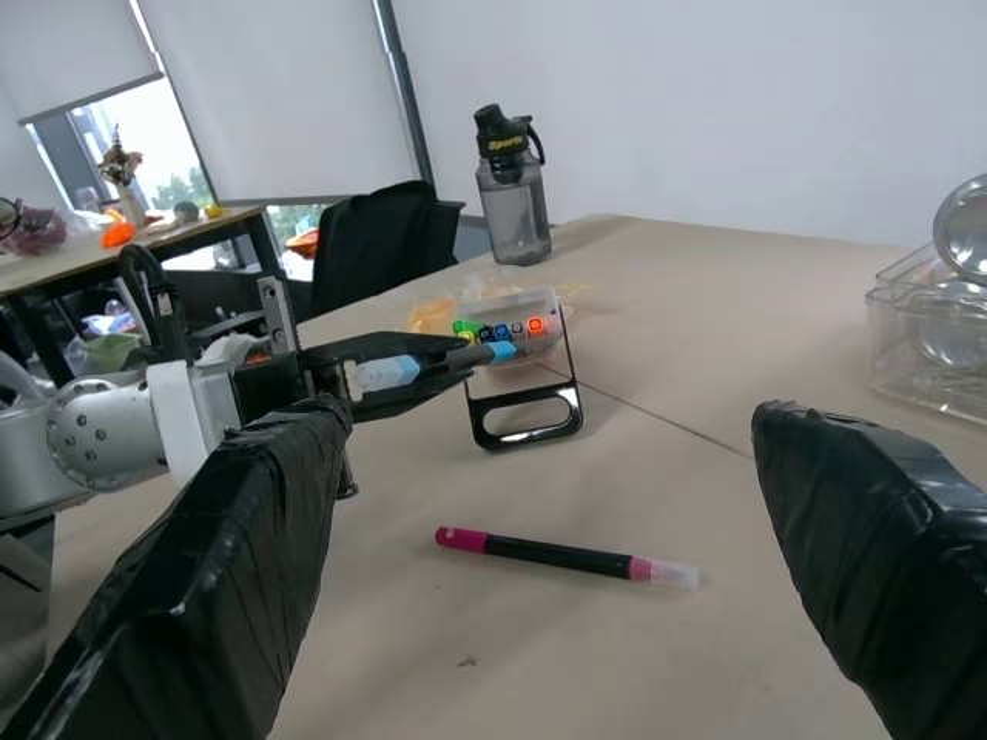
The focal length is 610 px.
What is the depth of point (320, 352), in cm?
27.8
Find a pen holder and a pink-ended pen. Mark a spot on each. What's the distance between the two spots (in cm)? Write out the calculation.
Pen holder: pixel (523, 378), depth ≈ 45.7 cm
Pink-ended pen: pixel (565, 555), depth ≈ 30.5 cm
Gap across the image ≈ 8.8 cm
Depth gap = 45.7 − 30.5 = 15.2 cm
Straight-line distance = √(gap across the image² + depth gap²) = √(8.8² + 15.2²) = 17.6 cm
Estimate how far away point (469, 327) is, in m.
0.419
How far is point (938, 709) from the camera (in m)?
0.062
